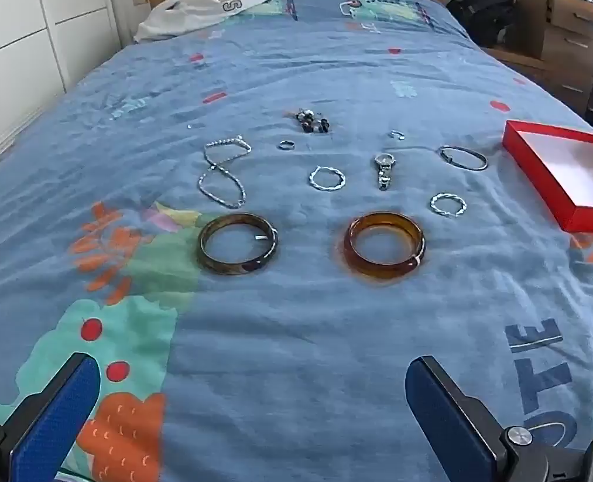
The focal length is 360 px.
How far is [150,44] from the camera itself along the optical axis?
1.173 metres

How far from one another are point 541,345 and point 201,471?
0.912ft

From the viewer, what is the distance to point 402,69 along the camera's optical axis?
732 mm

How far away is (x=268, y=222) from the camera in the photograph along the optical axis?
0.350m

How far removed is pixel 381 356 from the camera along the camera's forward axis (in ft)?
0.811

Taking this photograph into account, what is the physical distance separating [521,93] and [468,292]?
27.01 inches

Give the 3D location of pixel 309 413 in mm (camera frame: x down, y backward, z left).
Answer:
(114, -222, -11)

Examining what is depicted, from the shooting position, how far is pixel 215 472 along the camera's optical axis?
0.644ft

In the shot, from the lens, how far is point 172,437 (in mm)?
210

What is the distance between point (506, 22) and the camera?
1355 mm

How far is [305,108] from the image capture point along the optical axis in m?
0.549

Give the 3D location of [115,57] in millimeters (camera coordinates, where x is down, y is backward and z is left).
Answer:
(-698, -1099, 652)

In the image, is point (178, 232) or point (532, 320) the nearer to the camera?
point (532, 320)

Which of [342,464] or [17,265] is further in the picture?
[17,265]

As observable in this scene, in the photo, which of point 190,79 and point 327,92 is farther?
point 190,79

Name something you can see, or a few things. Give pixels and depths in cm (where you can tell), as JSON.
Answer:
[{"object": "silver bead chain", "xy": [223, 174]}, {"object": "small silver wristwatch", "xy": [384, 170], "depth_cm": 41.3}]

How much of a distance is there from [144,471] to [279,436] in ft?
0.324

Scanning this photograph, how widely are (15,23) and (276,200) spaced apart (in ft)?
4.452
